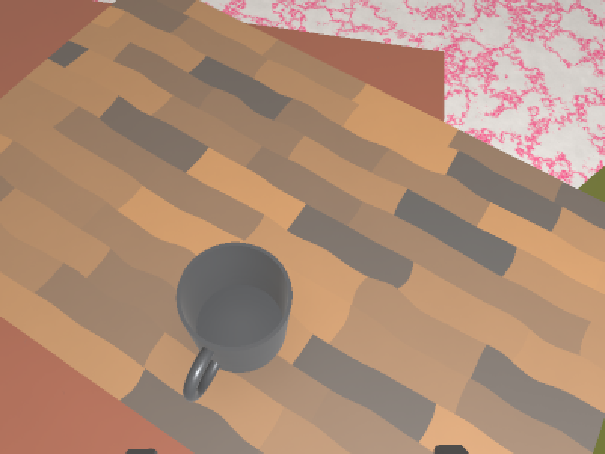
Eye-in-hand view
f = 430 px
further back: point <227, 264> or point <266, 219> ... point <266, 219>
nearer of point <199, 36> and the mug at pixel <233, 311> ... the mug at pixel <233, 311>
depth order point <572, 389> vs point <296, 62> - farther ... point <296, 62>
